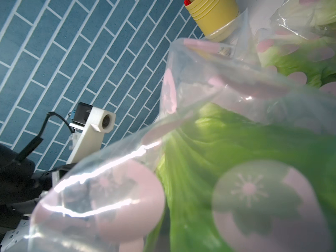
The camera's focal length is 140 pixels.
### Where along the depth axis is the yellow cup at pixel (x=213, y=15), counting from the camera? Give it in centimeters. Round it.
40 centimeters

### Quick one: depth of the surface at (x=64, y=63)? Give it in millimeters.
475 millimeters

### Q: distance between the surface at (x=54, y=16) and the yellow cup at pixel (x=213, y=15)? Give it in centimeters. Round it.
45 centimeters

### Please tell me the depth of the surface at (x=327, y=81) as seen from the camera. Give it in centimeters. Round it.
13 centimeters

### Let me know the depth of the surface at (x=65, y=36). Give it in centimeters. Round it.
45 centimeters

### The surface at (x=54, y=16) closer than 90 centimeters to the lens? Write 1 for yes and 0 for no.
1

